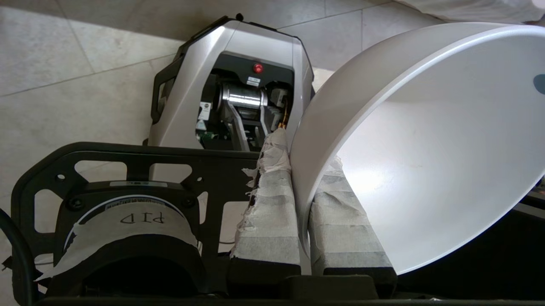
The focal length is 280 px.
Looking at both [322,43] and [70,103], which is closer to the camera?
[70,103]

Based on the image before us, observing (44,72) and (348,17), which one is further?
(348,17)

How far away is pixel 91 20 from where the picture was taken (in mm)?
857

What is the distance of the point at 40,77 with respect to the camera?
0.876 meters

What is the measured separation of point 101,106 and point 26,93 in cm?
20.6

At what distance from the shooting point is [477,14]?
936 mm

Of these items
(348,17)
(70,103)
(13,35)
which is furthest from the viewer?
(348,17)

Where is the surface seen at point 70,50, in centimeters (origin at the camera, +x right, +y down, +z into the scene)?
(-64.2, -34.2, 87.3)

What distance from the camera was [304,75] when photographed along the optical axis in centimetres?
94.4

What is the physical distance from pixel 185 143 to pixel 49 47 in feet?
1.686

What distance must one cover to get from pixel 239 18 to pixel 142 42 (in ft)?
1.166

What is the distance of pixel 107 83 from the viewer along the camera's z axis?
37.36 inches

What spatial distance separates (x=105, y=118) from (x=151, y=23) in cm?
37.7

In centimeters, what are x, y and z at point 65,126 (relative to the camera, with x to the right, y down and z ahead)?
(-71.9, -10.7, 95.6)

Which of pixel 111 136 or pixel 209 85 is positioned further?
pixel 111 136

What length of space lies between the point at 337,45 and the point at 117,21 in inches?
33.04

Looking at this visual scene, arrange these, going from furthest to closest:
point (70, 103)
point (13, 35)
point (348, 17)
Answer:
point (348, 17), point (70, 103), point (13, 35)

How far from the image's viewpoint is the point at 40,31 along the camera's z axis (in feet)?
2.713

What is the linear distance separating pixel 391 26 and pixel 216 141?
3.169ft

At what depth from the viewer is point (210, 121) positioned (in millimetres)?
919

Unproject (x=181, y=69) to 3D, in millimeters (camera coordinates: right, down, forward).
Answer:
(-265, -258, 809)

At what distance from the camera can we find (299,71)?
3.029ft

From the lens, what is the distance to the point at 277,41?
2.795ft
